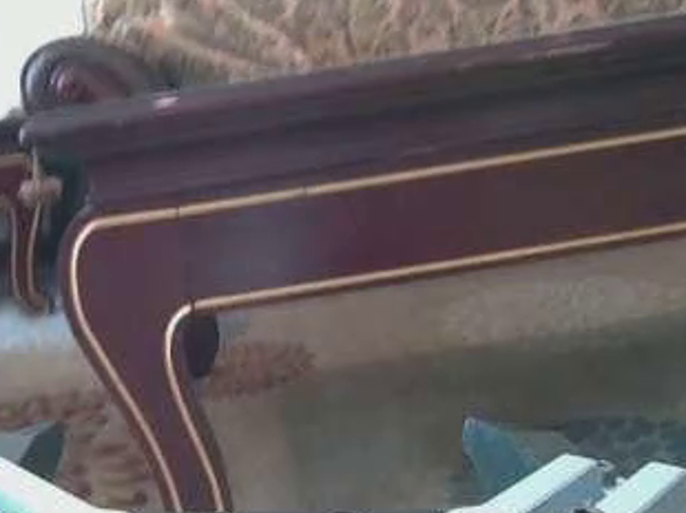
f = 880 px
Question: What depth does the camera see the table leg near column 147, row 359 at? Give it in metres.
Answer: 0.82 metres

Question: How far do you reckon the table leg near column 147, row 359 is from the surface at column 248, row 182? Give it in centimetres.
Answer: 20 centimetres

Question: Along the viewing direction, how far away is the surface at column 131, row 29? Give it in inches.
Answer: 79 inches

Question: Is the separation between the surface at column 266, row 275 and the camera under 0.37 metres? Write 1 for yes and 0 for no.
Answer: 0

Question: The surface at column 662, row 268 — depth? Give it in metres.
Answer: 1.86 metres

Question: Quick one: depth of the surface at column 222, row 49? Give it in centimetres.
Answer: 206 centimetres

